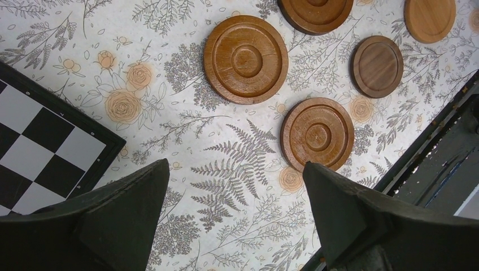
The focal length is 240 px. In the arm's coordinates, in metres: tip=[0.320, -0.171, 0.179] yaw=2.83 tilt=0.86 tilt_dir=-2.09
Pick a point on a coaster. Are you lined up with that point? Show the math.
Coaster: at (245, 60)
Going straight down, the gripper lands at: (209, 147)
Gap right in the image ≈ 0.044 m
Gap up in the image ≈ 0.110 m
Image right, in the arm's axes = (cos(yaw), sin(yaw)) = (cos(2.83), sin(2.83)) = (-0.952, 0.307)
Image up, in the arm's axes = (-sin(yaw), cos(yaw)) = (-0.307, -0.952)
Move = gap right × image right + gap up × image up = 0.044 × (-0.952, 0.307) + 0.110 × (-0.307, -0.952) = (-0.076, -0.091) m
Target = tip + move = (0.320, -0.171) + (-0.076, -0.091) = (0.244, -0.262) m
Length of the move = √((-0.076)² + (-0.091)²) = 0.119 m
Lined up (within 0.02 m)? 0.119 ≥ 0.02, so no
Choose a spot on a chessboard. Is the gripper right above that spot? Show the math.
Chessboard: at (60, 149)
Going straight down, the gripper lands at: (209, 147)
Gap right in the image ≈ -0.159 m
Gap up in the image ≈ 0.001 m
Image right, in the arm's axes = (cos(yaw), sin(yaw)) = (cos(2.83), sin(2.83)) = (-0.952, 0.307)
Image up, in the arm's axes = (-sin(yaw), cos(yaw)) = (-0.307, -0.952)
Move = gap right × image right + gap up × image up = -0.159 × (-0.952, 0.307) + 0.001 × (-0.307, -0.952) = (0.151, -0.050) m
Target = tip + move = (0.320, -0.171) + (0.151, -0.050) = (0.471, -0.221) m
Length of the move = √(0.151² + (-0.050)²) = 0.159 m
Lined up (within 0.02 m)? 0.159 ≥ 0.02, so no
